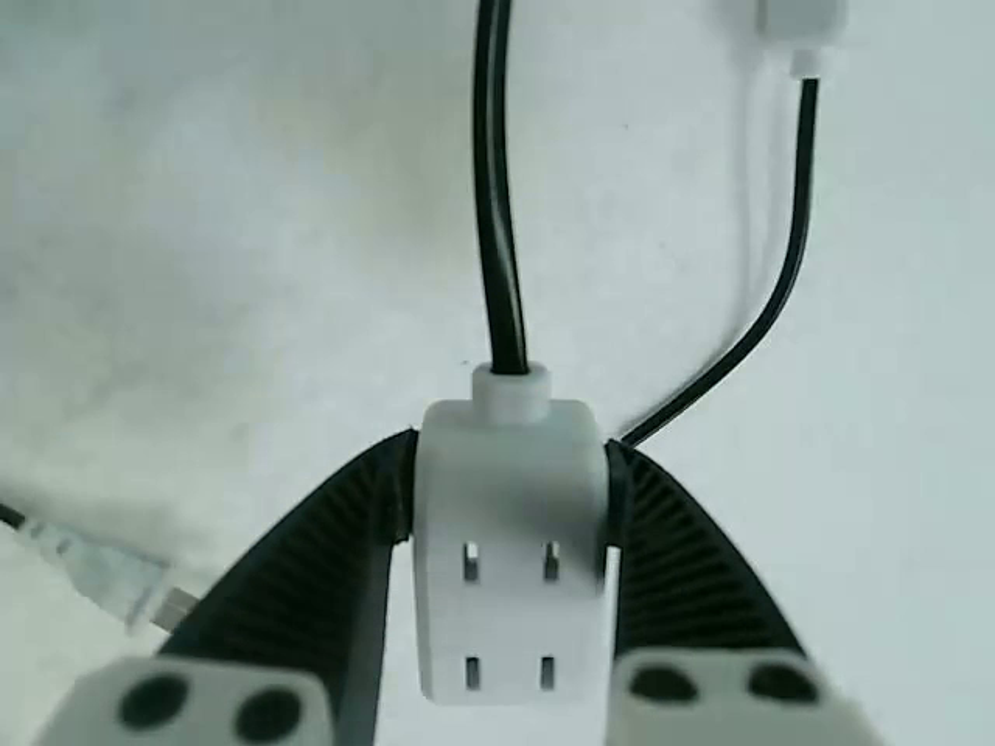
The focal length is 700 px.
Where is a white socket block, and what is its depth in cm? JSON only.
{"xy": [510, 544], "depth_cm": 11.7}
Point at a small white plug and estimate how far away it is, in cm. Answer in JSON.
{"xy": [801, 24], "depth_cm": 18.7}
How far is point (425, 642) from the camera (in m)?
0.122
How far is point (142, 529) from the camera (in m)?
0.192
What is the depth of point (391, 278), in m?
0.193
